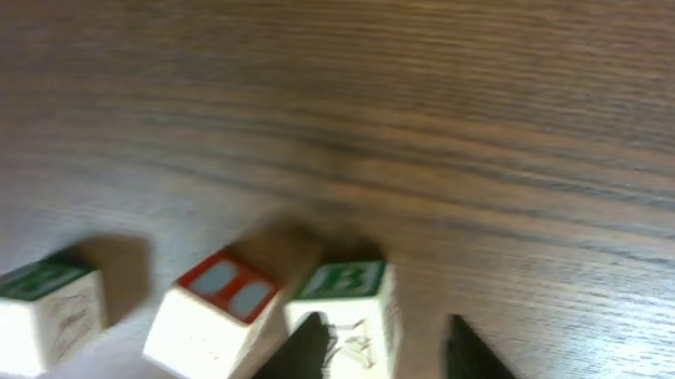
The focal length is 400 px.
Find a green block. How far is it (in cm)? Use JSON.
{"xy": [341, 280], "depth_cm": 13.5}
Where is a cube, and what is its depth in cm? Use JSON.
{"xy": [216, 306], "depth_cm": 13.2}
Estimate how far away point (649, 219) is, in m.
0.132
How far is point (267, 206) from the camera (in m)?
0.151
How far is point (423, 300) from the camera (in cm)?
15.1
